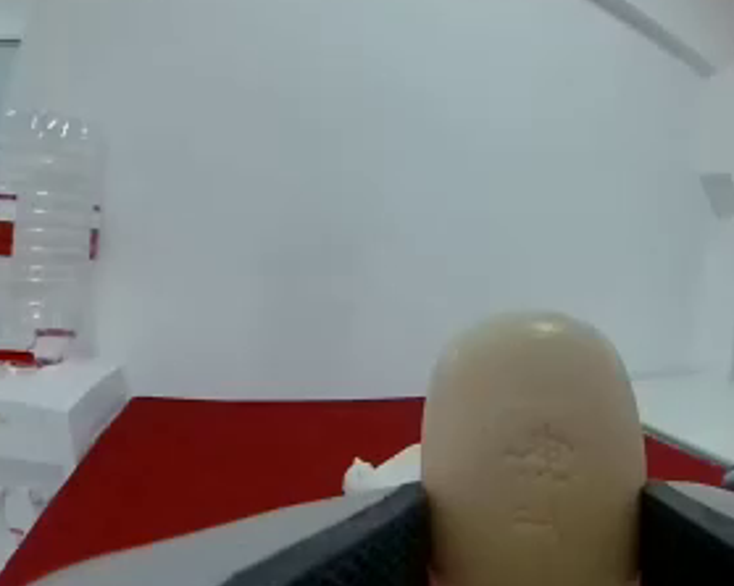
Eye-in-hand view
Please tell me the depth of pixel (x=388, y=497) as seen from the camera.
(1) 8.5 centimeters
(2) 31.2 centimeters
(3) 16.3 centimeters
1
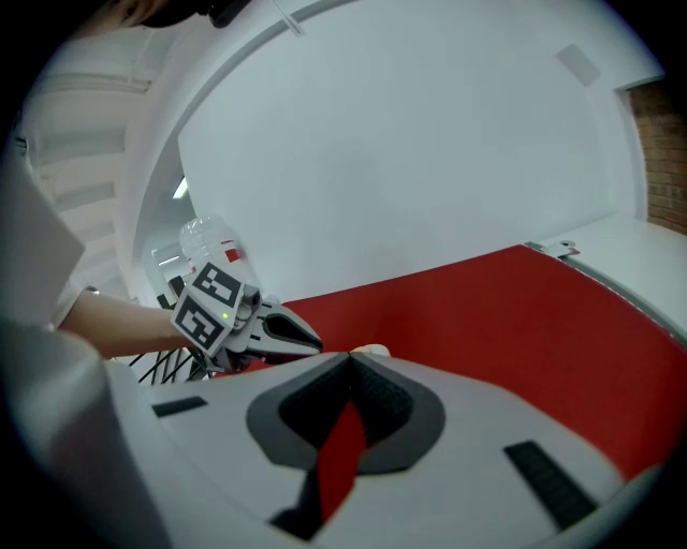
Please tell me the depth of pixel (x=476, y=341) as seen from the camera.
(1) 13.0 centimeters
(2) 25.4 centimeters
2
